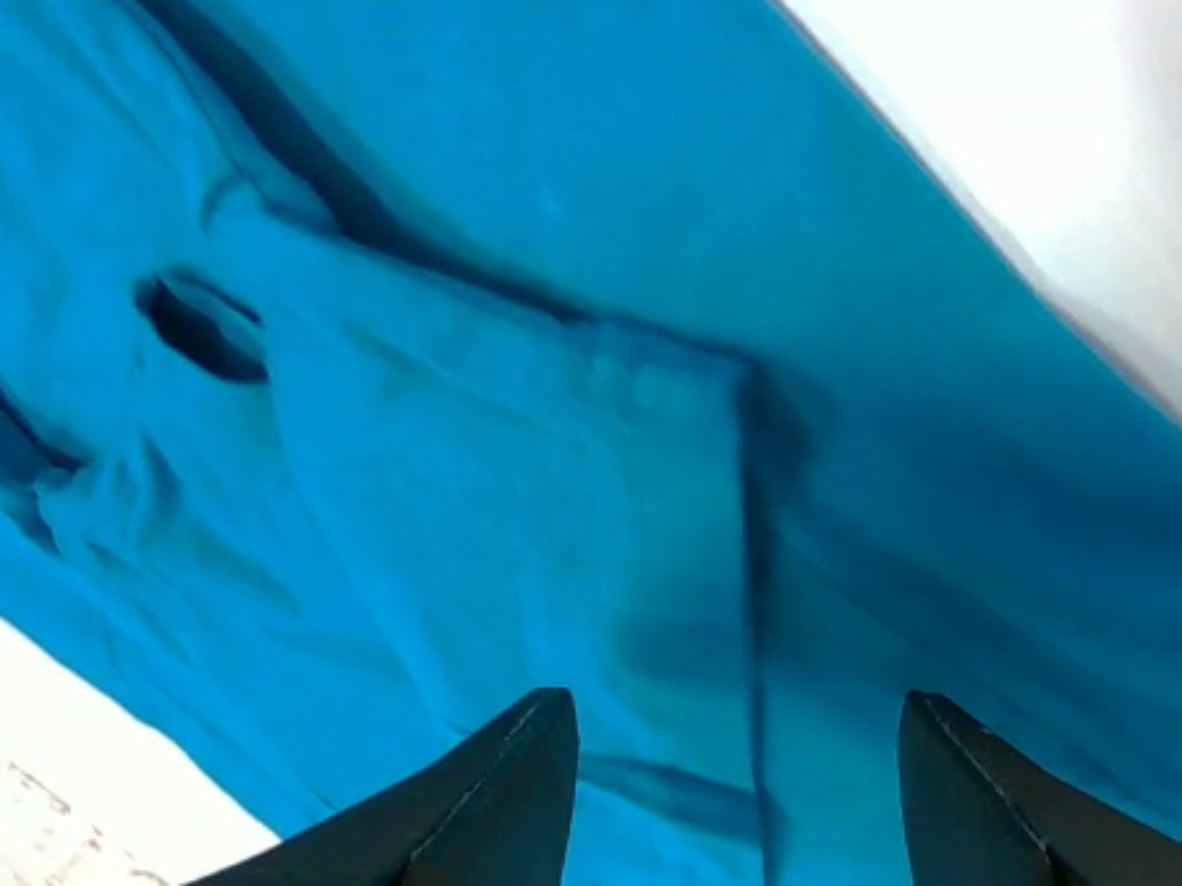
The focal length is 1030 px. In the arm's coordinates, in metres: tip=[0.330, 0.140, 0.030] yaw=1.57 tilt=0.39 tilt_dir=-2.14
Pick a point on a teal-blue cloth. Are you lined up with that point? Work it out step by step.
Teal-blue cloth: at (804, 500)
Where the gripper would land: (767, 644)
Gap right in the picture ≈ 0.004 m
Gap up in the picture ≈ 0.025 m
Picture right, in the arm's axes = (cos(yaw), sin(yaw)) = (cos(1.57), sin(1.57)) = (0.001, 1.000)
Picture up, in the arm's axes = (-sin(yaw), cos(yaw)) = (-1.000, 0.001)
Move = gap right × picture right + gap up × picture up = 0.004 × (0.001, 1.000) + 0.025 × (-1.000, 0.001) = (-0.025, 0.004) m
New position = tip + move = (0.330, 0.140) + (-0.025, 0.004) = (0.305, 0.144) m
Length of the move = √((-0.025)² + 0.004²) = 0.025 m
Lined up (within 0.02 m)? 0.025 ≥ 0.02, so no
